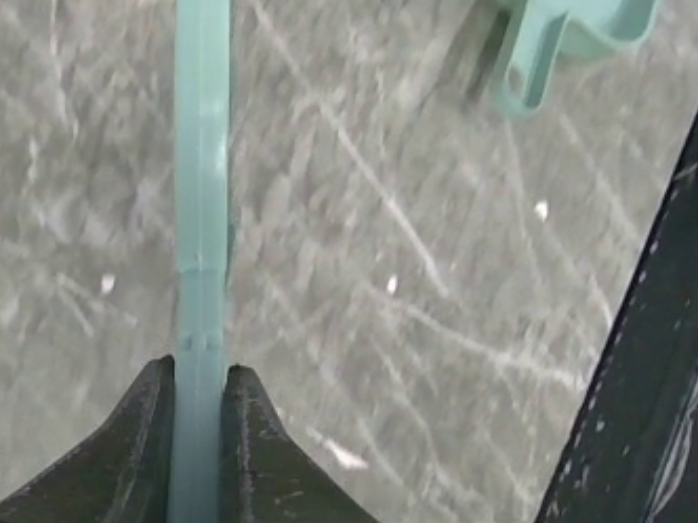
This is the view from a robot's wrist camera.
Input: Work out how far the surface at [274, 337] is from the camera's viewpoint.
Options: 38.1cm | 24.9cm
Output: 38.1cm
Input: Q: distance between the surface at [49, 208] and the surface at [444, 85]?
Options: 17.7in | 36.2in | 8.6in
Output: 8.6in
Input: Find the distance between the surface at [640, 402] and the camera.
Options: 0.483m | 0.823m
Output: 0.483m
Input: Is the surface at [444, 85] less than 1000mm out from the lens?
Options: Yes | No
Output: Yes
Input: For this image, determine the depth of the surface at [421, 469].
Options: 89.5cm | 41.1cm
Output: 41.1cm
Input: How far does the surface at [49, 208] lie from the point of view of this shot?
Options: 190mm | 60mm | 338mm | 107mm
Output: 338mm
